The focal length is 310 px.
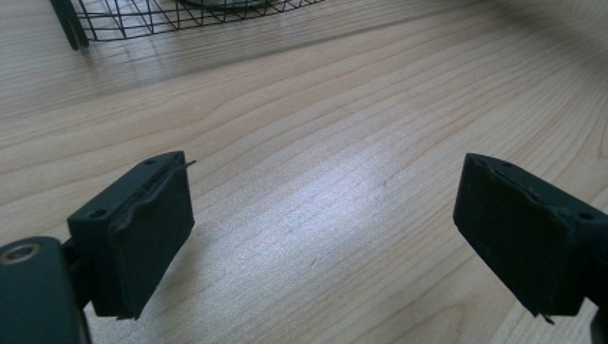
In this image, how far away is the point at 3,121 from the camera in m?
0.127

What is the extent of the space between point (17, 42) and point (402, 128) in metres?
0.196

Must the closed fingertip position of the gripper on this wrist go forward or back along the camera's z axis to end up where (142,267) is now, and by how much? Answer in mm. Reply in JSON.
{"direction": "back", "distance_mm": 39}

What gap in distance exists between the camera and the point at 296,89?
16.6 centimetres

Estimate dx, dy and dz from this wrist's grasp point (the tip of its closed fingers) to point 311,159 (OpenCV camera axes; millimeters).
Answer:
(-6, -8, 30)

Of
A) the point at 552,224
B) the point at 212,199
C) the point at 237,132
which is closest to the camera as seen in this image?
the point at 552,224

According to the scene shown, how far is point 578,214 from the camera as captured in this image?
0.199ft

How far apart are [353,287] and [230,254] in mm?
46

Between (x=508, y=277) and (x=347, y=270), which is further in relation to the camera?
(x=347, y=270)

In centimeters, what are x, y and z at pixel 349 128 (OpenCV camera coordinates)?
(2.3, -2.2, 15.7)

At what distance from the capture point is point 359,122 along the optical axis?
0.160 metres

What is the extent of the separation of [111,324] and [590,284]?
0.120m

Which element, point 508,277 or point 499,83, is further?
point 499,83

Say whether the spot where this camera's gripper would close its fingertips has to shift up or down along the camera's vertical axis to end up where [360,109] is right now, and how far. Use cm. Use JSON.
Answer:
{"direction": "up", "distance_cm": 3.5}

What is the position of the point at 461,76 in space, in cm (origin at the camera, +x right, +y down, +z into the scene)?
(10.1, -6.2, 19.9)

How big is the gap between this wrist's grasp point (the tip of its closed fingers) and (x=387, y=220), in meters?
0.036

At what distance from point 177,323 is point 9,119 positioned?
0.111 m

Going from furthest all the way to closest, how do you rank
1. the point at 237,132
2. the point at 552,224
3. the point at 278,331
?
the point at 237,132, the point at 278,331, the point at 552,224

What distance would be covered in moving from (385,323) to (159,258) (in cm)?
7.7

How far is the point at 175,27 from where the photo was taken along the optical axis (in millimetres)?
178

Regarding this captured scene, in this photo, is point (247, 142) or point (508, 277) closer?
point (508, 277)

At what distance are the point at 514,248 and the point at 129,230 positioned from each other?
8.7 centimetres

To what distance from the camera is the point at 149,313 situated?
97mm

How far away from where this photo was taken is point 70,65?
0.492ft

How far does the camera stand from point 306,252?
11.7 centimetres

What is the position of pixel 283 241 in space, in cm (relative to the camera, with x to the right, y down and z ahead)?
(-0.8, 2.6, 11.8)

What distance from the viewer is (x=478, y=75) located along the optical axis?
0.203 metres
